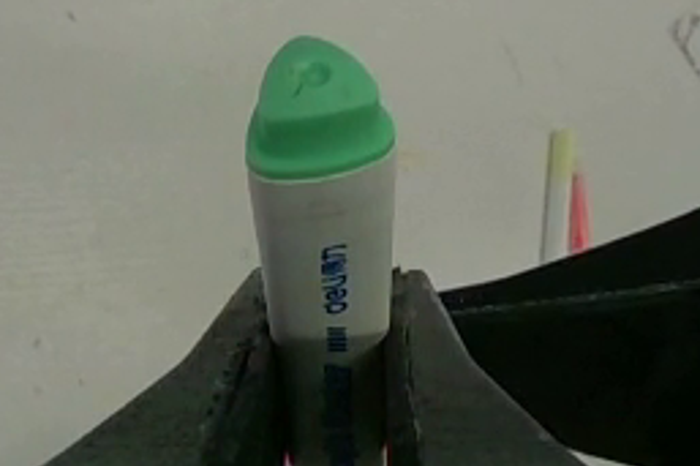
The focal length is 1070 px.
- Would you mind estimating how wide the green cap at (322,121) is? No need to be exact. Don't use digits.
- one centimetre
